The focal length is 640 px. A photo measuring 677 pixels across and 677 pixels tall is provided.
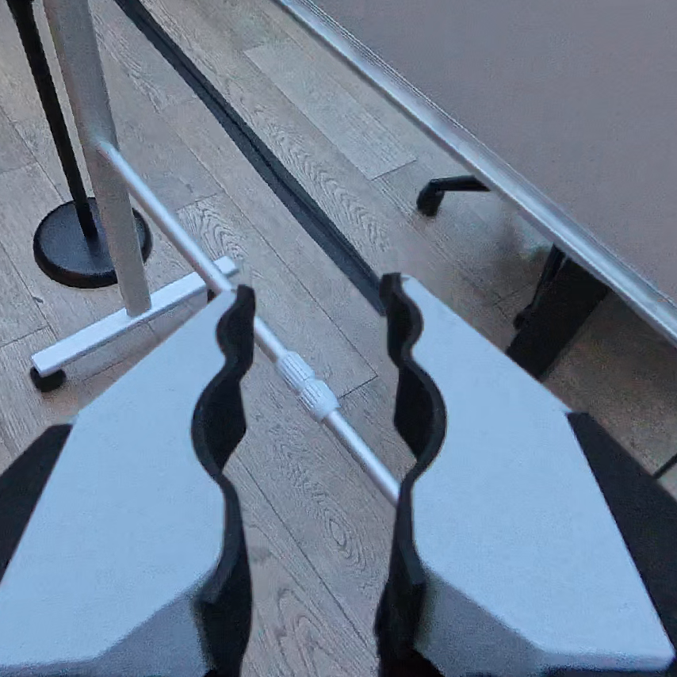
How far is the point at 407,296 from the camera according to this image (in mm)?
124

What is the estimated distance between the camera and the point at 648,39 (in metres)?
0.24

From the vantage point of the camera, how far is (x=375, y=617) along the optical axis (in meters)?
1.04

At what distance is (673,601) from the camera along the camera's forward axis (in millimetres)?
69

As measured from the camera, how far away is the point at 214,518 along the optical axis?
78mm

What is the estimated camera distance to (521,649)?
0.210 ft

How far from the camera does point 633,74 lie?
256mm
